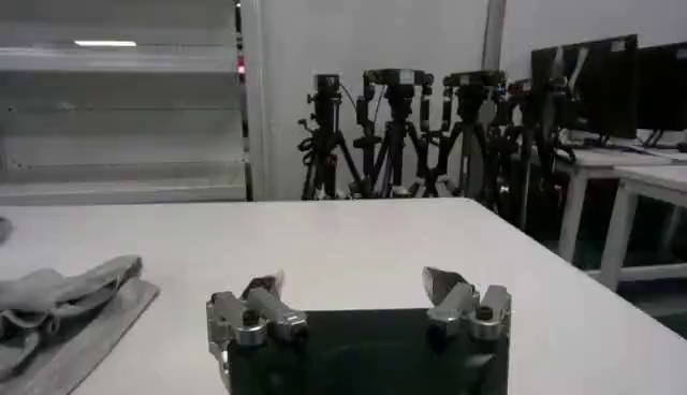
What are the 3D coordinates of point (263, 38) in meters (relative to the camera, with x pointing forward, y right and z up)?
(1.479, -0.353, 0.695)

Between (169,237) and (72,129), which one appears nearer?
(169,237)

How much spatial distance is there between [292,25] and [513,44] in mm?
1059

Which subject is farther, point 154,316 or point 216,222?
point 216,222

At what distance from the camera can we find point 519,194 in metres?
1.315

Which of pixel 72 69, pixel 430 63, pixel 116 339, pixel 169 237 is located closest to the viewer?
pixel 116 339

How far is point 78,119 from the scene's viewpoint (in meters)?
1.283

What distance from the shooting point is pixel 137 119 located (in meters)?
1.314

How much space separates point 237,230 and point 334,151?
0.946m

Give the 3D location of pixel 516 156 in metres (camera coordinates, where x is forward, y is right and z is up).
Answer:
(1.354, 0.647, 0.185)

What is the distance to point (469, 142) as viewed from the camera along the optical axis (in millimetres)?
1292

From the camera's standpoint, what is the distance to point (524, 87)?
1324mm

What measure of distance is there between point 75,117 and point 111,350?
4.372ft

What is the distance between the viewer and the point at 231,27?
1322 millimetres

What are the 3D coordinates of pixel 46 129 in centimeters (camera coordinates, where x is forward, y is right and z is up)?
(127.5, -109.3, 27.2)

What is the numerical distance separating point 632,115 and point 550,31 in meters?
0.717

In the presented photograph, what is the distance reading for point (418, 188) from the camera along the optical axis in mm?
1420

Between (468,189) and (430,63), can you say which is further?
(430,63)

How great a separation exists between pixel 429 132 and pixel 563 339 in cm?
116.1

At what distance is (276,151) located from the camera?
1587 millimetres

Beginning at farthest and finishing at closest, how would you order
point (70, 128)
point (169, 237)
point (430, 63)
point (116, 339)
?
point (430, 63) > point (70, 128) > point (169, 237) > point (116, 339)

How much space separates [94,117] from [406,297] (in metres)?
1.404

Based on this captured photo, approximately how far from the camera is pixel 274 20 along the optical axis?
1481 millimetres
